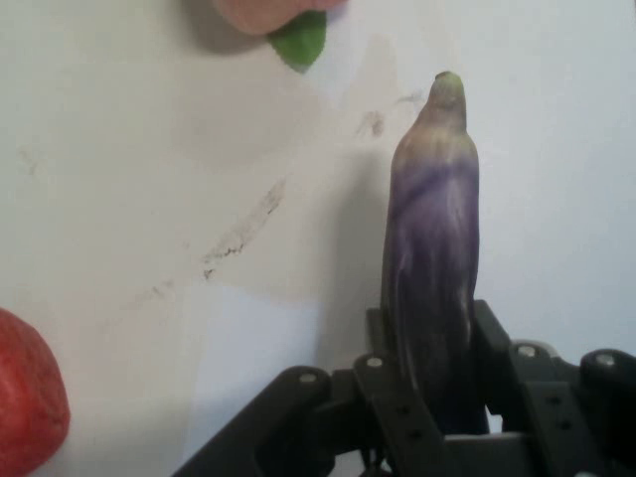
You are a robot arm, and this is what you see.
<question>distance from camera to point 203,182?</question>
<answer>Roughly 245 mm from the viewpoint.</answer>
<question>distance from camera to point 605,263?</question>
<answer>Roughly 260 mm from the viewpoint.</answer>
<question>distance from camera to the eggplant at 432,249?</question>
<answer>Roughly 161 mm from the viewpoint.</answer>
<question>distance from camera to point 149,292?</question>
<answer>Roughly 237 mm from the viewpoint.</answer>
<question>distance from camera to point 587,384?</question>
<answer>Roughly 137 mm from the viewpoint.</answer>
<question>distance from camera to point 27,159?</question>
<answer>Roughly 239 mm from the viewpoint.</answer>
